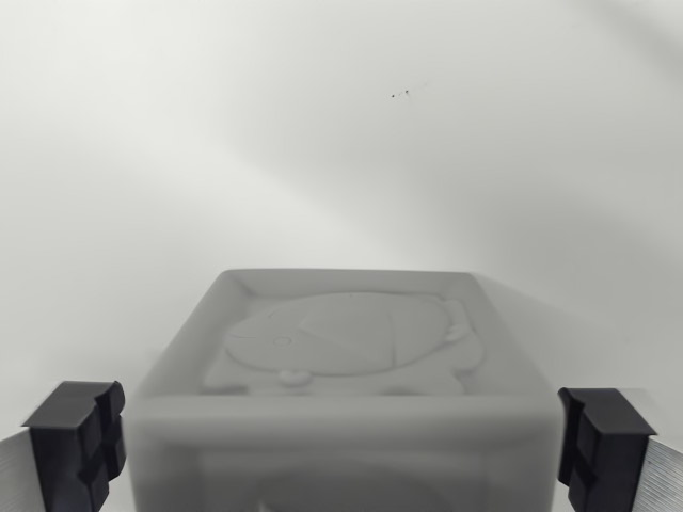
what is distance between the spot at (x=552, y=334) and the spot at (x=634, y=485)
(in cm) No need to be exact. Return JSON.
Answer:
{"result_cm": 4}
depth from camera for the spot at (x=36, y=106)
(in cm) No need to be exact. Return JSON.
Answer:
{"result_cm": 10}
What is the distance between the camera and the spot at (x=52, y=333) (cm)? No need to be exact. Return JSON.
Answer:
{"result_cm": 12}
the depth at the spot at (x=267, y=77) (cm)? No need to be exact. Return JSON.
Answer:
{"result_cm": 10}
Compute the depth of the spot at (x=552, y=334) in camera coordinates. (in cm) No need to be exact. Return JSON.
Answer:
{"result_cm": 12}
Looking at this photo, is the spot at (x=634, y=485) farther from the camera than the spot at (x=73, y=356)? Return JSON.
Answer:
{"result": false}
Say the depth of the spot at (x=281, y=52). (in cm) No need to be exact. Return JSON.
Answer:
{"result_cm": 10}
